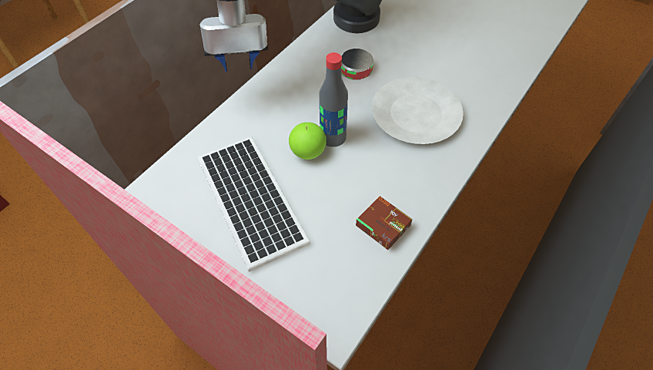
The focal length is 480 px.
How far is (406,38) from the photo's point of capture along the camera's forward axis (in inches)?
50.98

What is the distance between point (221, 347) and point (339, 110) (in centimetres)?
54.7

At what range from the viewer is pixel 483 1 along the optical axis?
1383 mm

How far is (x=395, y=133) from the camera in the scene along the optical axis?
3.562ft

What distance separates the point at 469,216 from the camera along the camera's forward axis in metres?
1.851

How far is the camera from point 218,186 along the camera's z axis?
1005mm

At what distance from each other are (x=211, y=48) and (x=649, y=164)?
821 mm

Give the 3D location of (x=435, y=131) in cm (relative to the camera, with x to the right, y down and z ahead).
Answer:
(24.9, -12.2, 109.8)

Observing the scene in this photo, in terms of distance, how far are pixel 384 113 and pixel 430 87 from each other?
5.63 inches

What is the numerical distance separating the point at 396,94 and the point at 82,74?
702 mm

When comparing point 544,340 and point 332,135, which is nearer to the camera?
point 544,340

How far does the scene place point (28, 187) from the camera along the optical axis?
1.939 metres

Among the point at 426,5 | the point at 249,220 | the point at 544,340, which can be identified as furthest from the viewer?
the point at 426,5

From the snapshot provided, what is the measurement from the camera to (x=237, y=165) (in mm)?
1039

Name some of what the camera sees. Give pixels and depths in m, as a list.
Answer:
- can (356, 64): 1.186 m
- plate (417, 110): 1.140 m
- box (383, 222): 0.941 m
- keyboard (252, 203): 0.980 m

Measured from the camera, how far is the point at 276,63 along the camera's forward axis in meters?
1.241

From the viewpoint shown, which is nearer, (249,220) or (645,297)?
(249,220)

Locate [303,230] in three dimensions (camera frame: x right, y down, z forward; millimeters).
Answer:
(-46, 89, 948)
